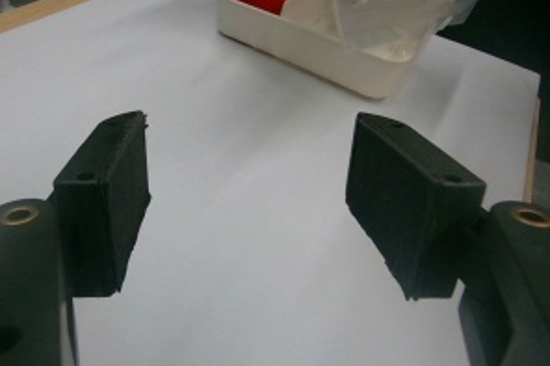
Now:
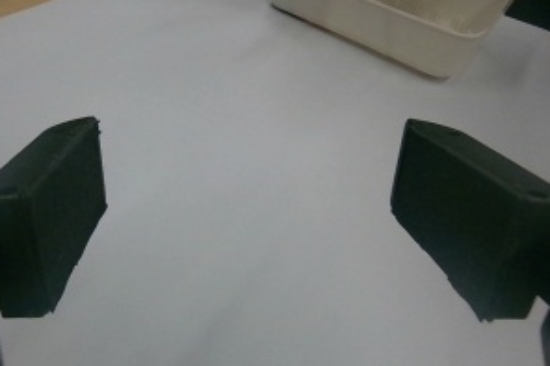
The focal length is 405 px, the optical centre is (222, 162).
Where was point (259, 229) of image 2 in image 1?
[201, 256]
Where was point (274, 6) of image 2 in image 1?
[221, 33]
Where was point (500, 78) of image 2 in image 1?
[433, 97]
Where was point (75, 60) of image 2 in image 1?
[22, 94]
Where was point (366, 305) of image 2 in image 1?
[302, 325]
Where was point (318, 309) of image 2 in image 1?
[257, 331]
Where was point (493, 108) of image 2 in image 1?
[425, 126]
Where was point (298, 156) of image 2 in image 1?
[241, 182]
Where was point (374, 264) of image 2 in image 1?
[310, 284]
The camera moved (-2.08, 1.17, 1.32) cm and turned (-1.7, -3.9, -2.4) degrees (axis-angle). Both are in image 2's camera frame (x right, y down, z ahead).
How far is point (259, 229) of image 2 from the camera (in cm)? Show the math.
Match in image 1: (201, 256)
Lens distortion: small
Without the rotation = (201, 256) rotated by (1.7, 3.9, 2.4) degrees = (225, 243)
Parallax in x = 225 - 259 = -34 px
Pixels from centre = 225 - 222 = 3 px
Depth = (focal length * move right - pixels from centre * move ahead) / parallax = (405 * (-2.08) - 3 * 1.32) / (-34) = (-842.4 - 3.96) / (-34) = -846.36 / (-34) = 24.9 cm
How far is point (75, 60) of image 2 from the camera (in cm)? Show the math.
Match in image 1: (22, 94)
Lens distortion: small
Without the rotation = (22, 94) rotated by (1.7, 3.9, 2.4) degrees = (57, 76)
Parallax in x = 57 - 75 = -18 px
Pixels from centre = 57 - 222 = -165 px
Depth = (focal length * move right - pixels from centre * move ahead) / parallax = (405 * (-2.08) - (-165) * 1.32) / (-18) = (-842.4 - (-217.8)) / (-18) = -624.6 / (-18) = 34.7 cm
